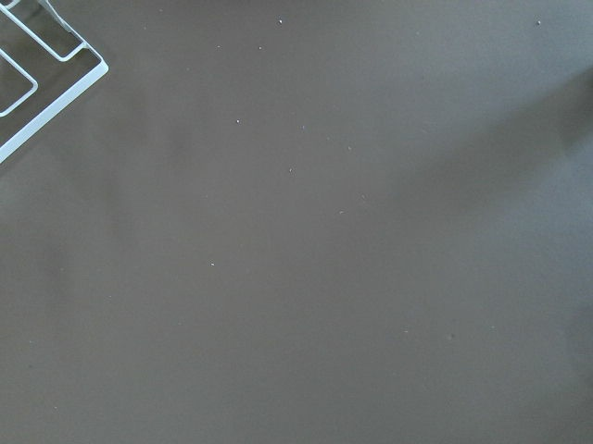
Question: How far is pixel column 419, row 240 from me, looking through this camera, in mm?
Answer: 385mm

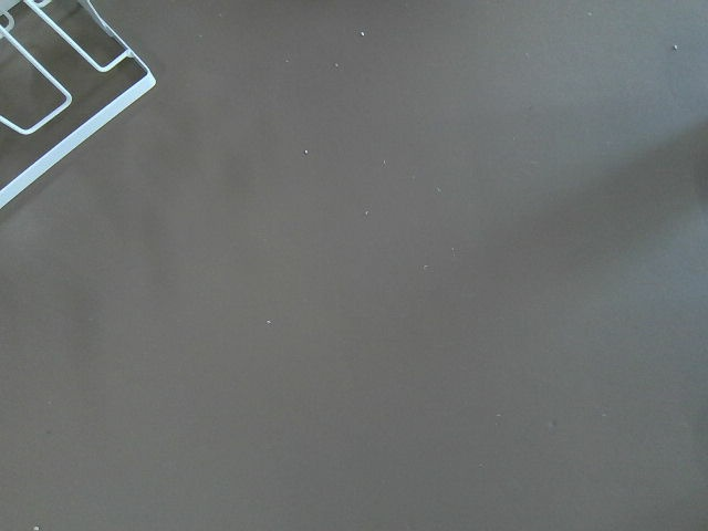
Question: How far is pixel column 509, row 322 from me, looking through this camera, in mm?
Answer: 377mm

